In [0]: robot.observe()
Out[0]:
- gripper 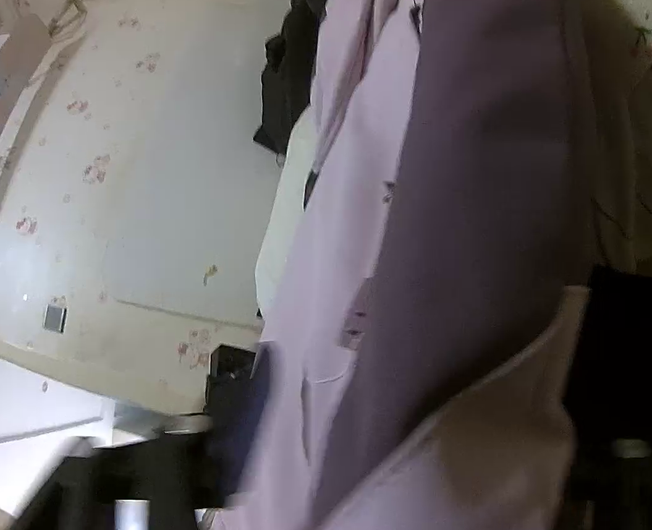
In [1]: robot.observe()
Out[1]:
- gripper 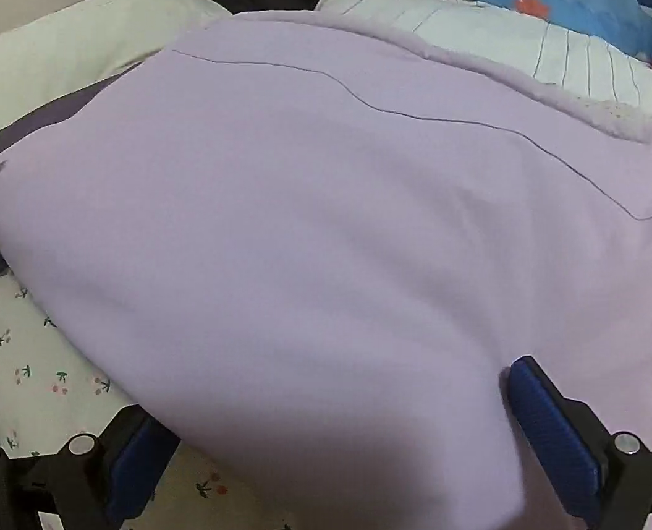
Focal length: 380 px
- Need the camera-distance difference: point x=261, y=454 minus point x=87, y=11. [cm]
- about -32.5 cm
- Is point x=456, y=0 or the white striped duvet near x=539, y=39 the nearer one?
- the white striped duvet near x=539, y=39
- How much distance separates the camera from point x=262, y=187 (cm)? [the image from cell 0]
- about 124.6 cm
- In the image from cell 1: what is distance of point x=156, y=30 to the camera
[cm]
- about 48.9 cm
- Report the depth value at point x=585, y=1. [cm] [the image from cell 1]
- about 62.0 cm
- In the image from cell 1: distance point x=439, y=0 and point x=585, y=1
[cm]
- about 39.8 cm
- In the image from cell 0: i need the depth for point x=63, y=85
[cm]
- about 119.5 cm
